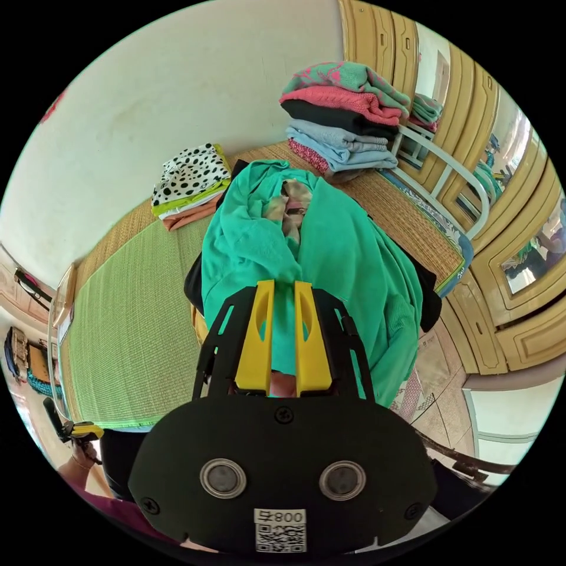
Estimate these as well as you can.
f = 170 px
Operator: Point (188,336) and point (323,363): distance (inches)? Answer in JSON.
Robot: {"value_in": 15.6}
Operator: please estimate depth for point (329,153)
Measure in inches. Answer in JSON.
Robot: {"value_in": 16.9}
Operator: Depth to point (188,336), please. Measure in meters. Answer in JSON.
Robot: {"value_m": 0.361}
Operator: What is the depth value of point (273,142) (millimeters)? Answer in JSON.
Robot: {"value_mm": 691}
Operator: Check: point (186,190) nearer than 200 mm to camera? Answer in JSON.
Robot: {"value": false}
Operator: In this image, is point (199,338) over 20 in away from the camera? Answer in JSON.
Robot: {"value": false}
